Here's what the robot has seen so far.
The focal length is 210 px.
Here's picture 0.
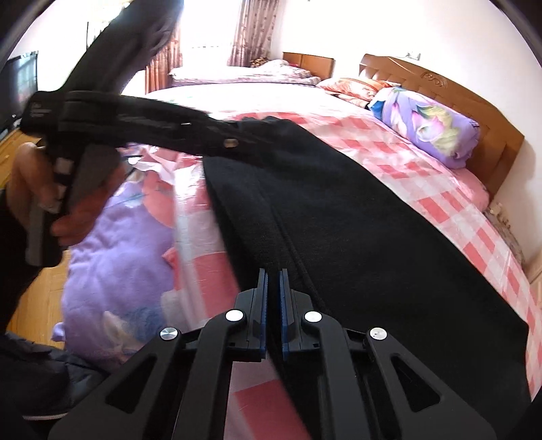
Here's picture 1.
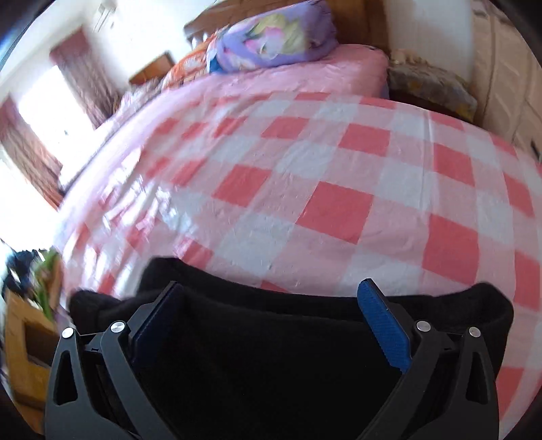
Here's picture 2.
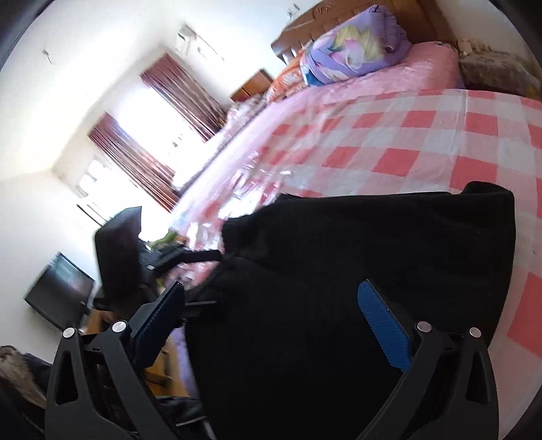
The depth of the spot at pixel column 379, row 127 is 12.0 inches.
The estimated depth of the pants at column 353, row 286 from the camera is 5.6 inches.
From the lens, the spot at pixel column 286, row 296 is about 6.7 inches away.
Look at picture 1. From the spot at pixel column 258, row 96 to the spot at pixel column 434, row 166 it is 13.9 inches.
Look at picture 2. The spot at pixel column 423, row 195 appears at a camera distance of 5.6 inches.
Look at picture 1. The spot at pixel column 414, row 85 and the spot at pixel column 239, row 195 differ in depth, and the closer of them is the spot at pixel column 239, row 195.
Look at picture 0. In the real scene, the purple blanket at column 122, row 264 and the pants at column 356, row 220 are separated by 12.3 inches, point to point.
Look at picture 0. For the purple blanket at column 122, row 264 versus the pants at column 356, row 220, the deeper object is the purple blanket.
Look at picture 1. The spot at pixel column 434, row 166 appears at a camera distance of 6.9 inches.
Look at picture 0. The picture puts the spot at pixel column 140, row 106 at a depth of 2.8 inches.
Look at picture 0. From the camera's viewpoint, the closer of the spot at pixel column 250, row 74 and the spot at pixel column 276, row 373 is the spot at pixel column 276, row 373.
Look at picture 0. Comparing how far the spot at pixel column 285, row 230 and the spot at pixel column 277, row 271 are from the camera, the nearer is the spot at pixel column 277, row 271.
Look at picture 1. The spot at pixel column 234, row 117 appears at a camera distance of 13.7 inches.
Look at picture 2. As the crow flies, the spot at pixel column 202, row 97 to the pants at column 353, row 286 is 178.8 inches.
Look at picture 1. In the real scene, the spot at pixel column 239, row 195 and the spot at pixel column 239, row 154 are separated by 3.0 inches, point to point.
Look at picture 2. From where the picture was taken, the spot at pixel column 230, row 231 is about 10.6 inches away.
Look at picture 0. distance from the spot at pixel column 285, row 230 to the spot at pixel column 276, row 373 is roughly 4.7 inches
